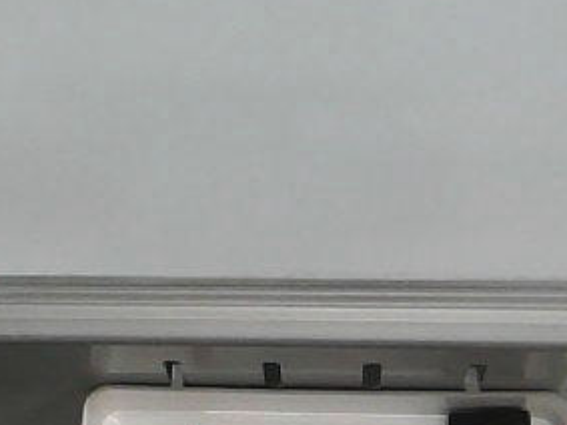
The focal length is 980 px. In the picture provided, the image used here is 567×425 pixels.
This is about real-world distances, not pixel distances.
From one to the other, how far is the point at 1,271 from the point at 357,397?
179 mm

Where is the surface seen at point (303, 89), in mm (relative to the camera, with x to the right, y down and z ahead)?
(5, -30, 245)

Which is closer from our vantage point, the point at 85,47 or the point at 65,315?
the point at 85,47

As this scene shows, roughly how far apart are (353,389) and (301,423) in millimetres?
25

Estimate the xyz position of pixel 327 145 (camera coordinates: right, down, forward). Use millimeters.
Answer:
(11, -17, 249)

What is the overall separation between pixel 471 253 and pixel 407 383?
0.152 meters

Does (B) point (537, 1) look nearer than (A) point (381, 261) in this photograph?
Yes

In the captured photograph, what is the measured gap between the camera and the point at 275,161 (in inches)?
9.90

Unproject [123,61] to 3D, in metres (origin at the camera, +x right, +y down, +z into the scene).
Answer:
(-0.040, -0.038, 0.245)

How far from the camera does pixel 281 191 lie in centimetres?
25.4

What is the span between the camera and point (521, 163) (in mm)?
248

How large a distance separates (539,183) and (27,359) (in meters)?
0.222

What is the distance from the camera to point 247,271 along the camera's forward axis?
26.2 centimetres

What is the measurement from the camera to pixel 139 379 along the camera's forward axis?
0.398m

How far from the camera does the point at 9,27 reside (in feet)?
0.800

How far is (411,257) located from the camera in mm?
258

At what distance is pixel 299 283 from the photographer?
0.262 metres

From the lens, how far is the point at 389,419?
401 mm

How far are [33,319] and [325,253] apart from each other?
84 mm

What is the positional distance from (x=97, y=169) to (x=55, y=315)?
4.5 centimetres
